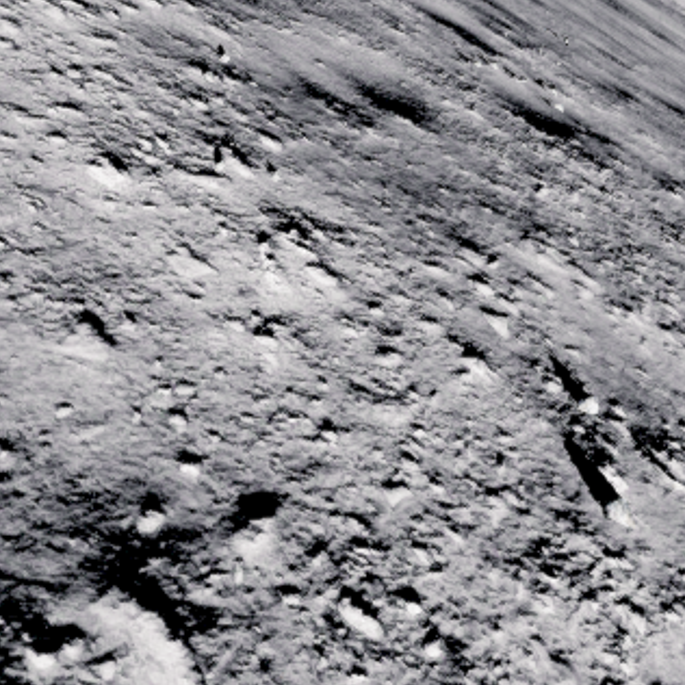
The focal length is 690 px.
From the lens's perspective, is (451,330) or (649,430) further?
(649,430)

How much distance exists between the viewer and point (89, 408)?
1025 mm

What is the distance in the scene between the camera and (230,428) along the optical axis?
3.74 feet

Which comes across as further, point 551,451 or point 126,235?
point 551,451

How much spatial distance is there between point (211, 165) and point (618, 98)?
4.82 m

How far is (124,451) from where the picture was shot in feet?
3.32

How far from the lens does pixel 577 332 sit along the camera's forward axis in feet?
6.59

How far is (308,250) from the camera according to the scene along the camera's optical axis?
1566 mm

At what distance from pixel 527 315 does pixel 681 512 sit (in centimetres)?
56

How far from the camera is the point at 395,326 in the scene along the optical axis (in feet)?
5.07

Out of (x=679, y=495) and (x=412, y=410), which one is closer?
(x=412, y=410)

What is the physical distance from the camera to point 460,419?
1453mm

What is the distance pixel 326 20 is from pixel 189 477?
8.05 ft

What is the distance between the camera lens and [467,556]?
1.23 m

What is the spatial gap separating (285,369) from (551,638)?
1.95ft

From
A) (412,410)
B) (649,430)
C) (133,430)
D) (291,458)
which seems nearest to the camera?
(133,430)

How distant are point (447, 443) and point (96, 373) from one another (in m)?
0.67

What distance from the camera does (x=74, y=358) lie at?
3.50 feet

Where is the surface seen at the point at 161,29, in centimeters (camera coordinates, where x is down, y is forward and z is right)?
(-94, 193, -54)

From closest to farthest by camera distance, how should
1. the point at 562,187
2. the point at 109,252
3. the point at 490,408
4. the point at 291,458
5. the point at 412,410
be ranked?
the point at 291,458 → the point at 109,252 → the point at 412,410 → the point at 490,408 → the point at 562,187

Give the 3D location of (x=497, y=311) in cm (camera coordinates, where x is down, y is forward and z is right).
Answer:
(-9, 184, 38)

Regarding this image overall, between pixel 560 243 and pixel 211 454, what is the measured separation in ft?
5.65

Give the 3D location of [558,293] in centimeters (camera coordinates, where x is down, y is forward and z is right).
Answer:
(-16, 213, 62)
